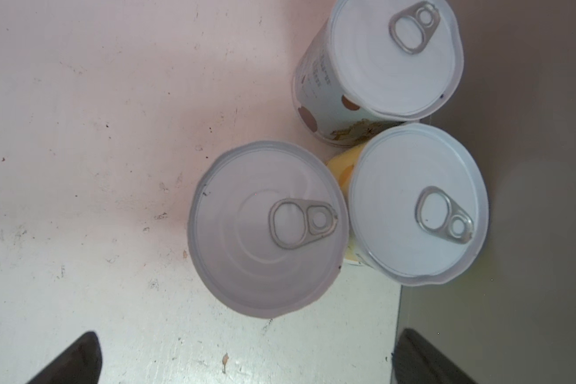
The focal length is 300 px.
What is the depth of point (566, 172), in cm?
12.3
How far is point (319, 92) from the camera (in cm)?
16.9
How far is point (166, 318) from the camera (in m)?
0.182
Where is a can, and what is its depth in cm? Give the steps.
Pixel: (379, 71)
Endpoints: (320, 29), (443, 104)
Size in pixels = sqrt((443 - 320)^2 + (104 - 29)^2) = 144 px
True size: about 7.3 cm
Depth = focal length * true size / size in pixels = 300 * 7.3 / 144 = 15.2 cm
